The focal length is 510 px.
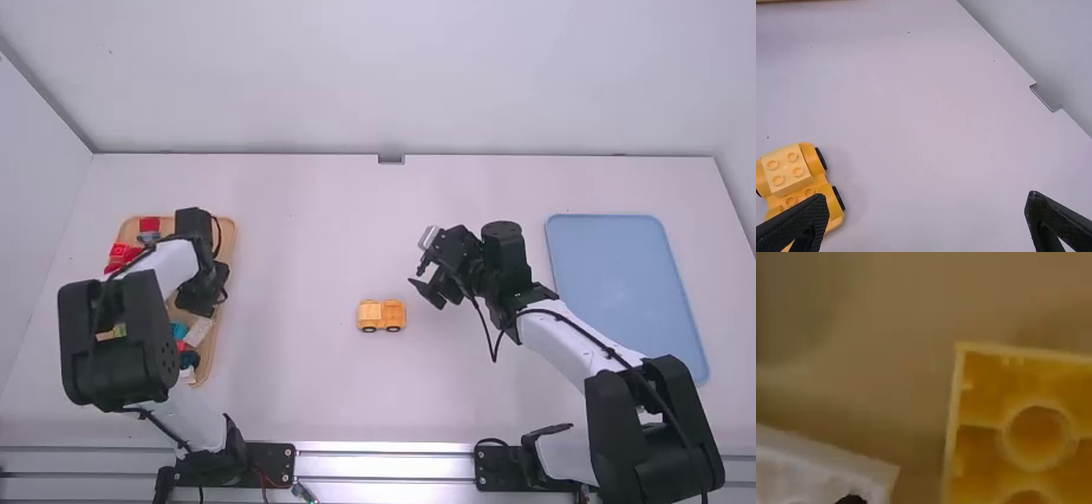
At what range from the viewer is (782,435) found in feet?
0.40

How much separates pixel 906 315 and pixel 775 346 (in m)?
0.03

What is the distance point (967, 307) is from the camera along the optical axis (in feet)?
0.36

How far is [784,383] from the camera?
0.399 ft

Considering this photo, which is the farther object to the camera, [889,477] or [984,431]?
[889,477]

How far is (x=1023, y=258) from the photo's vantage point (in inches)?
4.16

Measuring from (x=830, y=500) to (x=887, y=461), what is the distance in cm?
1.5

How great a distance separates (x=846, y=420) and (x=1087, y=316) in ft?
0.19

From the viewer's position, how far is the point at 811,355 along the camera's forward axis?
119 mm

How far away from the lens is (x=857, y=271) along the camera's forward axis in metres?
0.11

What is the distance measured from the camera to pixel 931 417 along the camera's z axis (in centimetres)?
11.8

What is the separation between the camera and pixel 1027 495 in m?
0.09

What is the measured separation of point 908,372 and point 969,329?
0.02 m

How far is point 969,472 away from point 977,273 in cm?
4.3

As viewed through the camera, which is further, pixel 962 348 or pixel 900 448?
pixel 900 448

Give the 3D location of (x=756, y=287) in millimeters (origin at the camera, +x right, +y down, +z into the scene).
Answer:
(-36, -20, 117)

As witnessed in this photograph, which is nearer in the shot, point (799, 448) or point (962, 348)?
point (962, 348)

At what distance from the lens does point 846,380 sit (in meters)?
0.12

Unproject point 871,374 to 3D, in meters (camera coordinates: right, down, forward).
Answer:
(-0.011, -0.001, 0.118)

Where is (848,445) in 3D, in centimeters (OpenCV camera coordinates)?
(-1.7, 1.5, 12.3)

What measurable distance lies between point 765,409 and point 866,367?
26 mm
